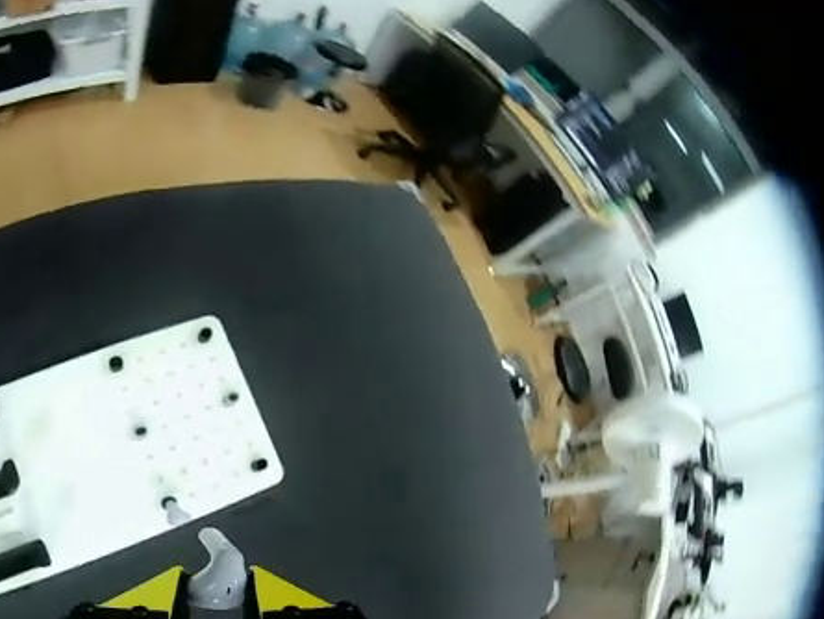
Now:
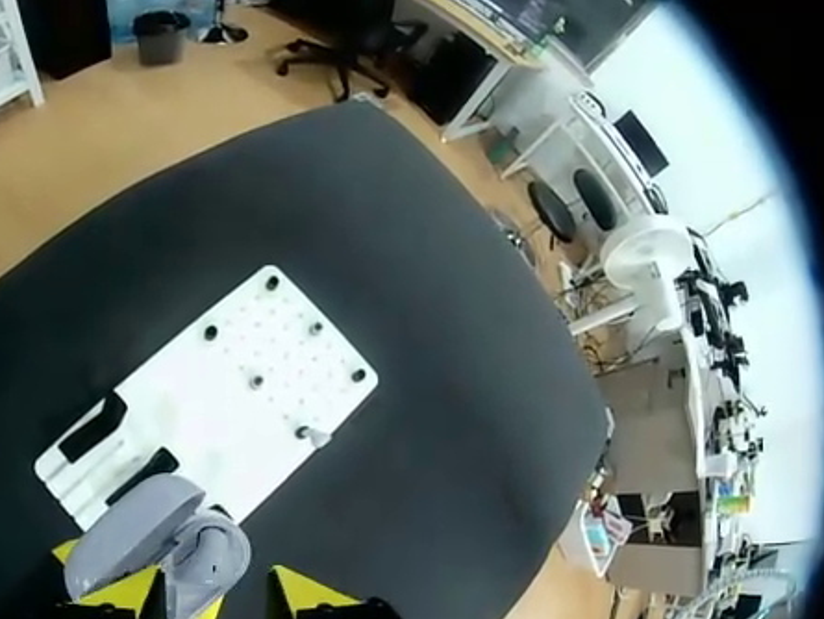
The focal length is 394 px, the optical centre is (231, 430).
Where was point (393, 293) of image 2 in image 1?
[342, 390]
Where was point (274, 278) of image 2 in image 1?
[209, 331]
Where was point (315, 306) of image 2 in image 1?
[242, 375]
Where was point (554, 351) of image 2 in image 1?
[514, 507]
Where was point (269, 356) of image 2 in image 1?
[167, 411]
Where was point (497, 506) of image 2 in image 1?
out of view
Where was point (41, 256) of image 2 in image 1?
[7, 232]
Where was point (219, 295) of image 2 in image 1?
[145, 329]
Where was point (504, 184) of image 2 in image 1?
[534, 331]
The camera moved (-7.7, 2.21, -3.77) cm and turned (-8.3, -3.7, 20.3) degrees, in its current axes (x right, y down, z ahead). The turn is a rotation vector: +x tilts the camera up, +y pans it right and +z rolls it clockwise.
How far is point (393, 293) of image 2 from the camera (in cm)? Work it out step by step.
In image 1: (342, 390)
Lens distortion: too large to triangulate
Estimated depth ≈ 38.5 cm
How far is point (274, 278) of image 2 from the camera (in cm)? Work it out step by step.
In image 1: (209, 331)
Lens distortion: too large to triangulate
Estimated depth ≈ 35.4 cm
